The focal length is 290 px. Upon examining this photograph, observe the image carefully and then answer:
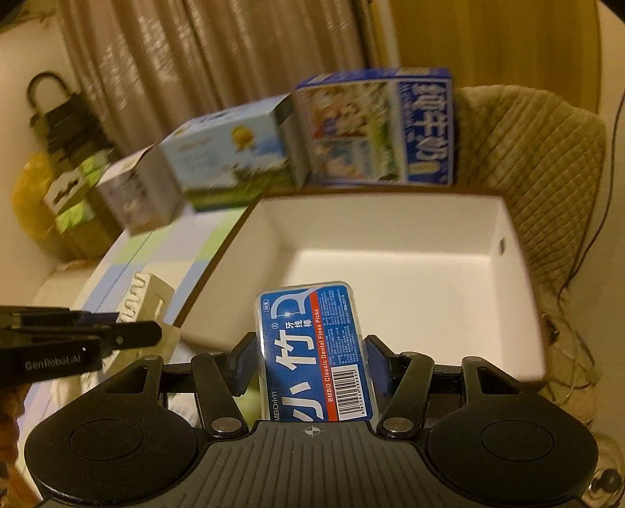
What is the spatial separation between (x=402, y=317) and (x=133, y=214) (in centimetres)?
65.4

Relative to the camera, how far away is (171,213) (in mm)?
683

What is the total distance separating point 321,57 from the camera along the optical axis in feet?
3.555

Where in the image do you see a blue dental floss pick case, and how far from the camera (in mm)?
(312, 351), 125 mm

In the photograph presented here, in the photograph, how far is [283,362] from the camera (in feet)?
0.404

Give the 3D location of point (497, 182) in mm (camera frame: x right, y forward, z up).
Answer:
(385, 498, 184)

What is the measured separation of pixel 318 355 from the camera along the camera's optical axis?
123 millimetres

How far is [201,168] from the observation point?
56.3cm

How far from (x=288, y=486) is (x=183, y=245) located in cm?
61.3

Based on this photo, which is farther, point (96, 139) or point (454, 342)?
point (96, 139)

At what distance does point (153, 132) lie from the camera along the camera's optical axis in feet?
4.765

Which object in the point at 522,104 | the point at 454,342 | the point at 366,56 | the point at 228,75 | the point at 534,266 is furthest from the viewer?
the point at 228,75

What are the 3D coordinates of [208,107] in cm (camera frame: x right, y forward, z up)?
(-54.5, 130.5, 86.6)

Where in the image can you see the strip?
(144, 296)

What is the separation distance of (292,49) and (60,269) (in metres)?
1.772

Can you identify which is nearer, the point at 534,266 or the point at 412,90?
the point at 412,90

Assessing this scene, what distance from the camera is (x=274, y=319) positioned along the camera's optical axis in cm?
13.6

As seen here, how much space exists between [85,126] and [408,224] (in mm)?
2165

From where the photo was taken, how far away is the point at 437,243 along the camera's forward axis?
1.280ft
